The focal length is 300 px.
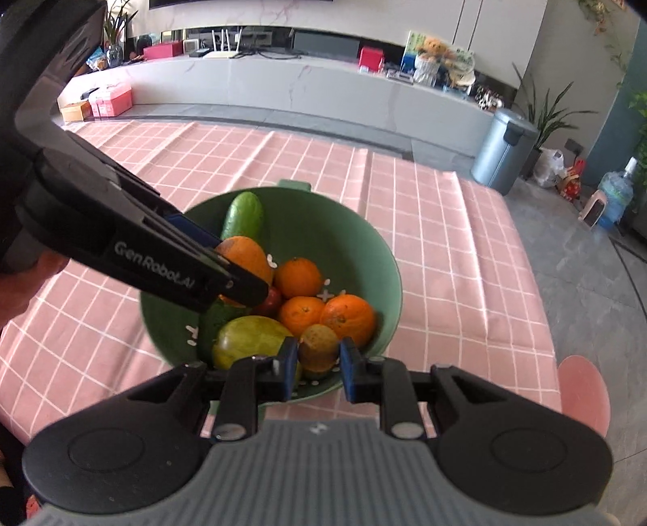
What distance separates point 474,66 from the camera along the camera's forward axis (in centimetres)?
125.0

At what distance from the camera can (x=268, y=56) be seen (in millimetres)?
1391

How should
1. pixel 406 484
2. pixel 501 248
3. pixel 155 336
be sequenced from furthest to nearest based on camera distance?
1. pixel 501 248
2. pixel 155 336
3. pixel 406 484

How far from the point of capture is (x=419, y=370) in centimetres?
26.3

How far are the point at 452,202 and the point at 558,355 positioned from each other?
758 millimetres

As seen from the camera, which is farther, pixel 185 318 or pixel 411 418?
pixel 185 318

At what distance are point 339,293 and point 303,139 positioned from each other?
340 mm

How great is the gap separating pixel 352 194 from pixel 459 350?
0.838 ft

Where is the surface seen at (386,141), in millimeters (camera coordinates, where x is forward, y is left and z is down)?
(1459, -353, -696)

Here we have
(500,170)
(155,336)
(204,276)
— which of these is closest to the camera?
(204,276)

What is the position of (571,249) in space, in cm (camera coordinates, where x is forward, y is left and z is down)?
(113.6, -128.3, -12.8)

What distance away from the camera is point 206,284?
11.6cm

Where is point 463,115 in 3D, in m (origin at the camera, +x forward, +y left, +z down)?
(1.351, -0.787, -0.865)

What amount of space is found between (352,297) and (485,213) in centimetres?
35.5

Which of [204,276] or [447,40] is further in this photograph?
[447,40]

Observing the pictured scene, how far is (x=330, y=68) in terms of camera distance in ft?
4.340

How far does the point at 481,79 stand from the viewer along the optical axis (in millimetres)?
1343

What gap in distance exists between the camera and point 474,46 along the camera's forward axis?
1.201m

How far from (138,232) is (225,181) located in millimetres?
350

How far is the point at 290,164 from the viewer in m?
0.452

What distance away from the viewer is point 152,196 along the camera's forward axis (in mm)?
167

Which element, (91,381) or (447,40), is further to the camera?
(447,40)

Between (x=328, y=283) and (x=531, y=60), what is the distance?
78.68 inches
